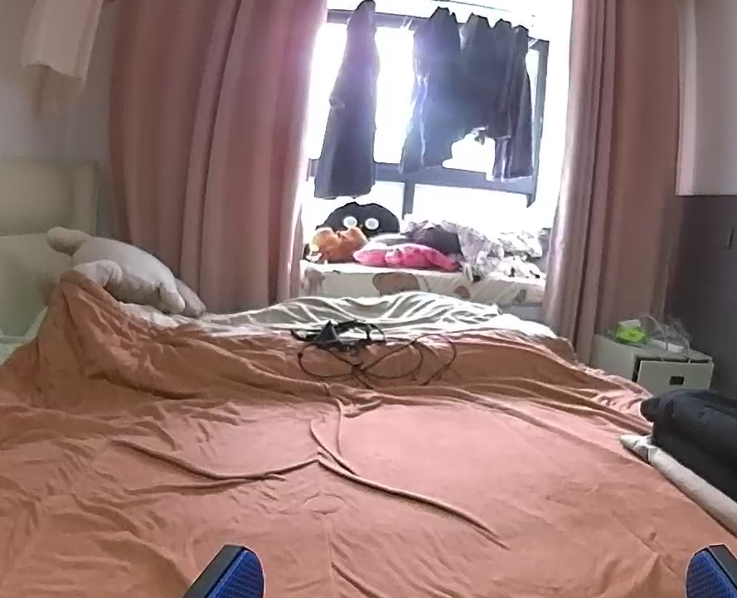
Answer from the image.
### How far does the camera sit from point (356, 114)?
Approximately 2.44 metres.

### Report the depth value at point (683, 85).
Approximately 2.11 metres.

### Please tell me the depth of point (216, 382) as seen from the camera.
Approximately 1.17 metres.

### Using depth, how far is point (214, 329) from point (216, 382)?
Approximately 0.41 metres.

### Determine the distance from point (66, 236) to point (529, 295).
Approximately 1.90 metres.

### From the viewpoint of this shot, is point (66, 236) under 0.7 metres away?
Nope.

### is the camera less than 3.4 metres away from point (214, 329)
Yep.

